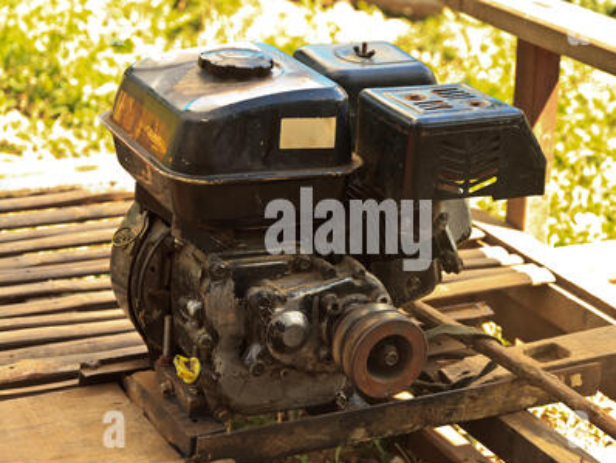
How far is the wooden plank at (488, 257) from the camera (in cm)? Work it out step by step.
Endpoints: (463, 263), (521, 258)
Real span: about 20.4 cm
Span in the image = sqrt((521 - 463)^2 + (263 - 258)^2) = 58 px
Focal length: about 1150 px
Distance from the camera = focal length * real span / span in the image = 1150 * 20.4 / 58 = 404.5 cm
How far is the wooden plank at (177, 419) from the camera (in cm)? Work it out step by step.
Endpoints: (126, 391), (209, 458)
Real span: about 25.6 cm
Span in the image = sqrt((209 - 126)^2 + (458 - 391)^2) = 107 px
Distance from the camera = focal length * real span / span in the image = 1150 * 25.6 / 107 = 275.1 cm
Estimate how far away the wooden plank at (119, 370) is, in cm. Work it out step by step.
Endpoints: (78, 377), (151, 365)
Real span: about 19.4 cm
Span in the image = sqrt((151 - 78)^2 + (377 - 365)^2) = 74 px
Distance from the camera = focal length * real span / span in the image = 1150 * 19.4 / 74 = 301.5 cm
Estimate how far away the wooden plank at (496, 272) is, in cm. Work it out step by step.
Endpoints: (444, 277), (553, 278)
Real span: about 36.8 cm
Span in the image = sqrt((553 - 444)^2 + (278 - 277)^2) = 109 px
Distance from the camera = focal length * real span / span in the image = 1150 * 36.8 / 109 = 388.3 cm
